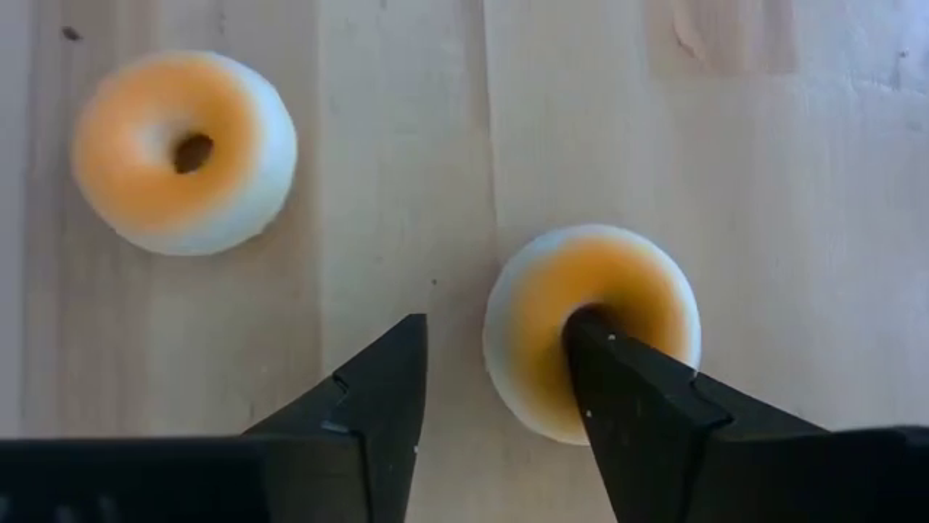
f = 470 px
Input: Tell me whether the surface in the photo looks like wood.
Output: Yes, the surface looks like light-coloured wood.
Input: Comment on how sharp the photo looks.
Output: Somewhat soft and slightly blurry.
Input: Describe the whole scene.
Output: Two donut-shaped objects with orange tops and pale sides sit on a light wooden surface. A black two-fingered gripper reaches in from the bottom, with one finger over the hole of the donut on the right. The other donut is at the upper left.
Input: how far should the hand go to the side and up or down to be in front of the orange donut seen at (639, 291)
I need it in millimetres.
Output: I'd say 27 mm to the right and 14 mm up.
